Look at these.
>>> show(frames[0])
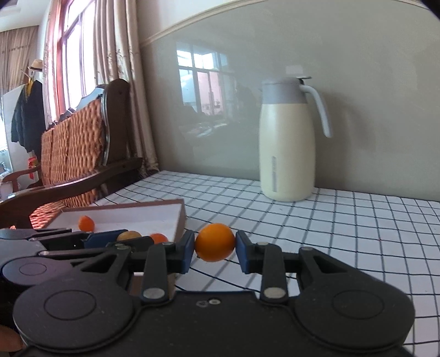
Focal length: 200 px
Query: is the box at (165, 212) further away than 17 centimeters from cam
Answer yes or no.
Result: yes
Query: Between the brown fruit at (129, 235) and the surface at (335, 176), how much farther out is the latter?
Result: 30.0 centimeters
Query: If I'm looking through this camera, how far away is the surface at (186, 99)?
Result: 66.2 centimeters
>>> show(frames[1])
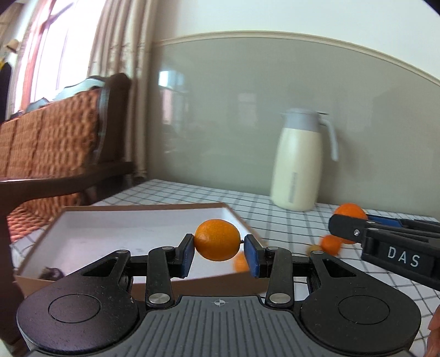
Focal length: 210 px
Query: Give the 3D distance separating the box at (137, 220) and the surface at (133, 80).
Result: 57.7 centimeters
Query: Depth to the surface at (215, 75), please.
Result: 63.2 centimeters
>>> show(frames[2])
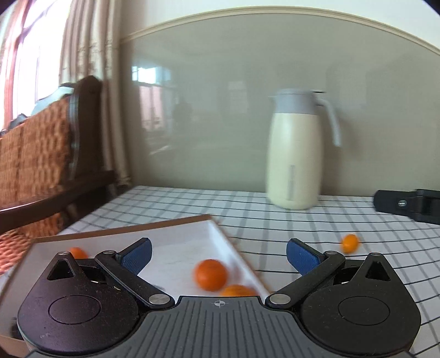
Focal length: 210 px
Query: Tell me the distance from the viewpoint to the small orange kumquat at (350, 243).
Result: 27.4 centimeters
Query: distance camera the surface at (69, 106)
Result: 48.3 centimeters
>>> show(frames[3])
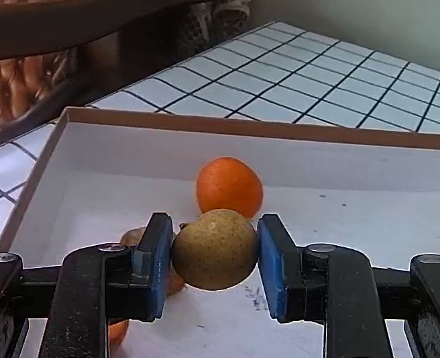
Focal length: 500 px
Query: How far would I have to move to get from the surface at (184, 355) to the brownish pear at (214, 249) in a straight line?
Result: 10.0 centimeters
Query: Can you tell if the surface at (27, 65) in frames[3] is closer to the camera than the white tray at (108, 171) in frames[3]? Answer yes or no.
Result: no
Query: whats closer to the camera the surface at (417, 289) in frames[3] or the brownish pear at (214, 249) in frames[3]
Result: the surface at (417, 289) in frames[3]
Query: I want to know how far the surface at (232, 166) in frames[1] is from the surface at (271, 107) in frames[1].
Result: 23.5 centimeters
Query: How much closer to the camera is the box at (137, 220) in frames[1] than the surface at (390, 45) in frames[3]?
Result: 25.5 centimeters
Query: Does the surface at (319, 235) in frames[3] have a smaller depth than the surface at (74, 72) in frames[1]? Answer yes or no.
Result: yes
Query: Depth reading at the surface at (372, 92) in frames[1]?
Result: 49.2 centimeters
